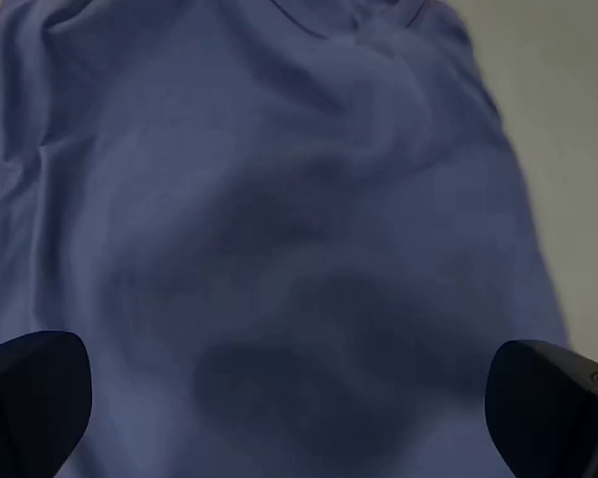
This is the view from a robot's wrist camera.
[request] Please report the distance between the lens and point (x=0, y=59). [cm]
[reply] 13.2 cm.
[request] I want to know how far point (x=225, y=181) is from the camera. [cm]
[reply] 15.4 cm.
[request] Would you say point (x=421, y=112) is behind point (x=305, y=277), depth-wise, from the camera's view? True or false?
[reply] True.
[request] Tell me the distance from the viewpoint to point (x=281, y=62). [cm]
[reply] 17.0 cm.
[request] What's the z-distance of point (x=125, y=107) from the camera in cm?
[reply] 16.2 cm.
[request] For this image, determine the depth of point (x=430, y=253). [cm]
[reply] 15.0 cm.
